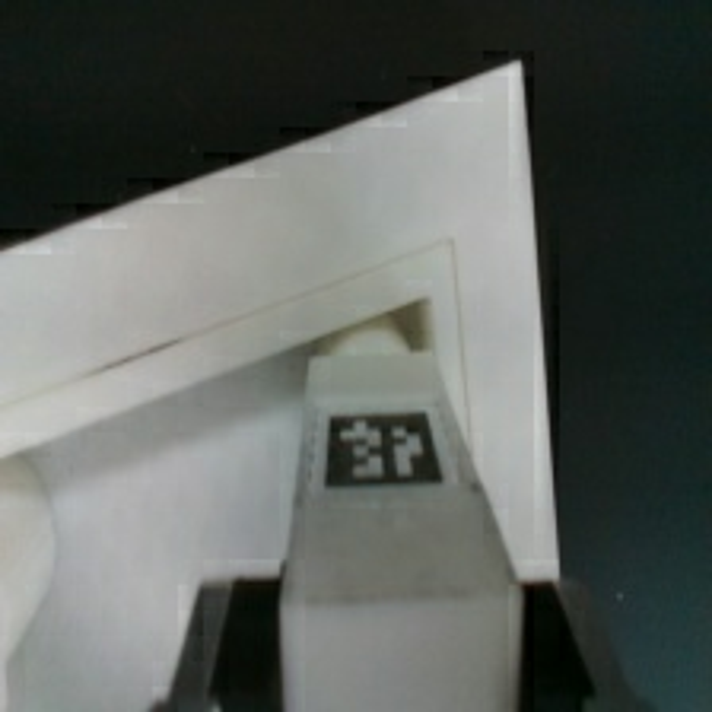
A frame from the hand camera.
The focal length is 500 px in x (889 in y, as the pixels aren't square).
Taking depth into account, the spot at pixel (335,36) and the spot at pixel (599,227) are 89 millimeters apart.
From where the picture was taken, the spot at pixel (691,494) is about 173 millimeters away.
Seen from the camera, the spot at pixel (138,65) lies at a depth of 146 millimeters.
The depth at the spot at pixel (678,357) is 167 millimeters.
In this image, the depth of the spot at pixel (357,71) is roughly 150 millimeters.
The spot at pixel (335,36) is at a depth of 148 millimeters.
